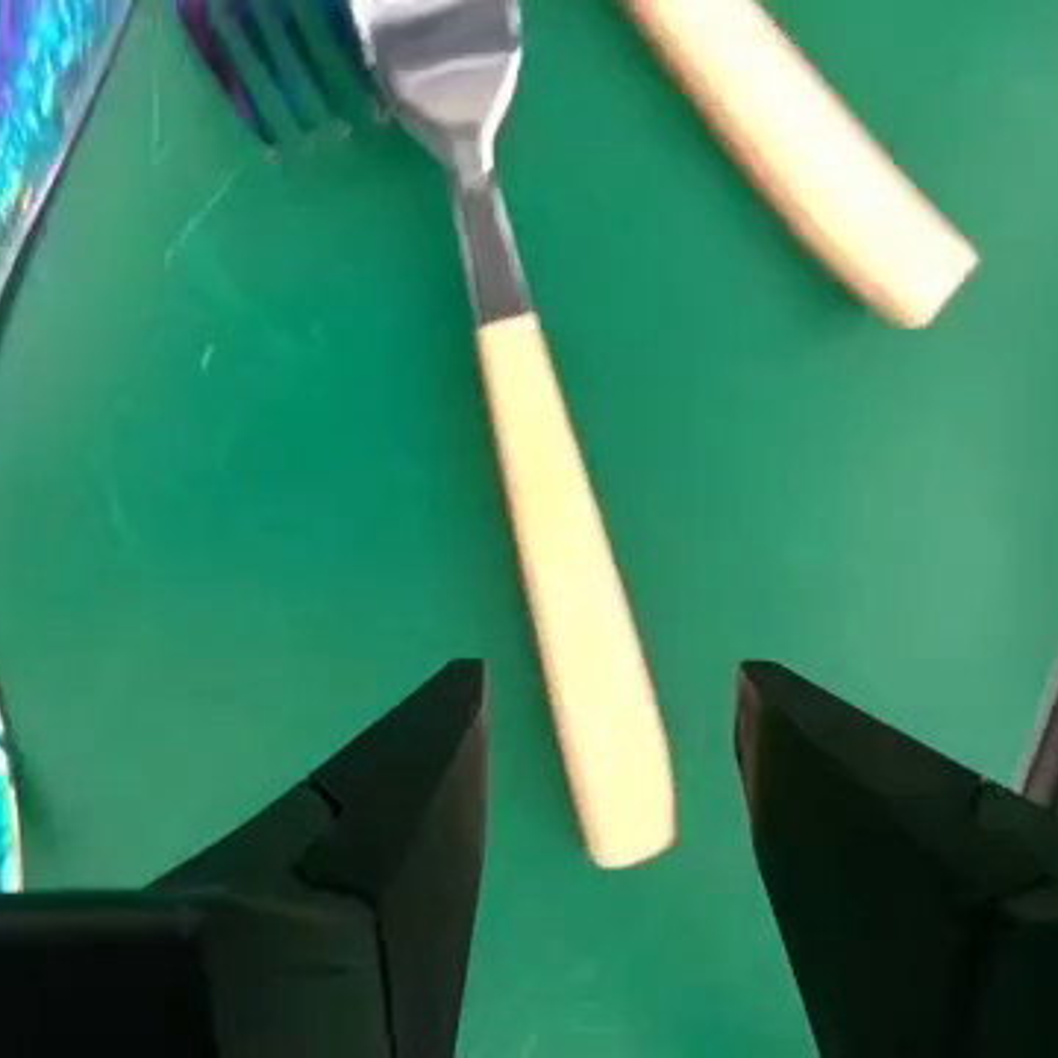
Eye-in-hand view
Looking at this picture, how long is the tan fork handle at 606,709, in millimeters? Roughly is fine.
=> 102
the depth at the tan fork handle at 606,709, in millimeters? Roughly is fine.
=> 174
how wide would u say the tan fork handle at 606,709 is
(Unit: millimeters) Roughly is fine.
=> 16
